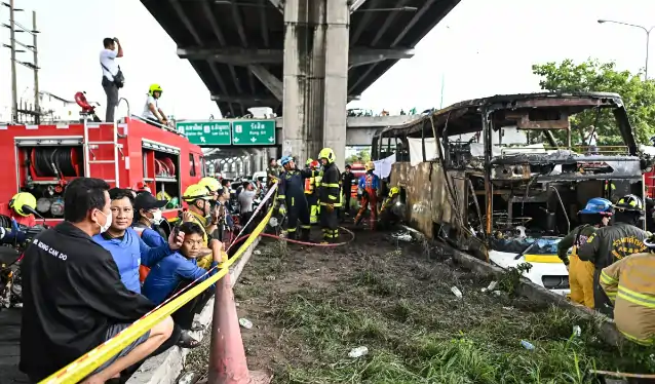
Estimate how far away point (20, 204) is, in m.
5.660
